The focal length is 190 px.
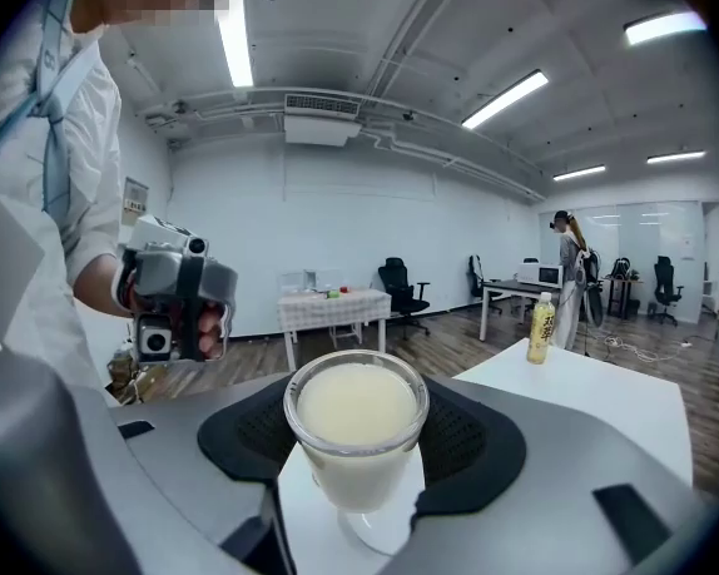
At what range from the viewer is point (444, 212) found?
113.61 inches

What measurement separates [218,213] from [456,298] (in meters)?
3.930

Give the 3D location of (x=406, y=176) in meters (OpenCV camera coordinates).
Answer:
(0.735, -1.728, 2.615)

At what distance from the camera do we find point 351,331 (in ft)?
8.488

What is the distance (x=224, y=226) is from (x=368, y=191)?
1991 mm

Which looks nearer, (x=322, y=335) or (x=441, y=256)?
(x=322, y=335)

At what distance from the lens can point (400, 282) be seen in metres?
2.664

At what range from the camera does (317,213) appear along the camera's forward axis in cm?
232.8

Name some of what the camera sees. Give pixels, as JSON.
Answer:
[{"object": "clear cup", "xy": [358, 430]}]

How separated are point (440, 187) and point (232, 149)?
10.553ft

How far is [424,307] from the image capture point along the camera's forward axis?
2.328m

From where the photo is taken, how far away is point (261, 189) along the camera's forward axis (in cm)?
207.6

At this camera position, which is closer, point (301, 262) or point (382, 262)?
point (301, 262)

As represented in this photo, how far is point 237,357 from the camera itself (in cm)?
181.8

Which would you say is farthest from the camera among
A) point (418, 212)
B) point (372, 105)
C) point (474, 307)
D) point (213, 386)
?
point (474, 307)

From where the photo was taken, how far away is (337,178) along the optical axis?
2.331 metres

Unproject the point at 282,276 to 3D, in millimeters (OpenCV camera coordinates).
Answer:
(-834, -118, 1952)

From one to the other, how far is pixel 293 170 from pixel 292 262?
1.222 m
